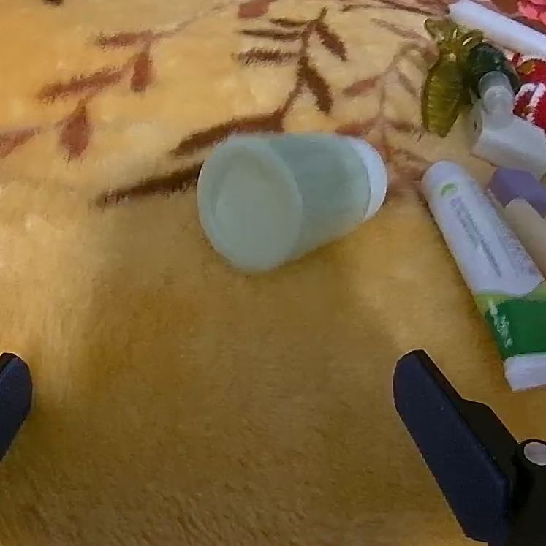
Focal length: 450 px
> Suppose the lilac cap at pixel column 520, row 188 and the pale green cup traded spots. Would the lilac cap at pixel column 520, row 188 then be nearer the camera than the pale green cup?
Yes.
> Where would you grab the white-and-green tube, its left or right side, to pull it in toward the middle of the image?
Left.
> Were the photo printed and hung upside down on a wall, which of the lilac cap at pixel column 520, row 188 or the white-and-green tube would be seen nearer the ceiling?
The white-and-green tube.
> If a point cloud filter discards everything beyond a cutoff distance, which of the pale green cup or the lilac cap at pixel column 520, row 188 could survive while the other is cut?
The pale green cup.
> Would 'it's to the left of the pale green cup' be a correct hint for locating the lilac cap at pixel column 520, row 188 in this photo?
No.
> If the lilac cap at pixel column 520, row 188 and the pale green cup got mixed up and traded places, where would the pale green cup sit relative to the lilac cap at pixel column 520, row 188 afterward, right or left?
Right.
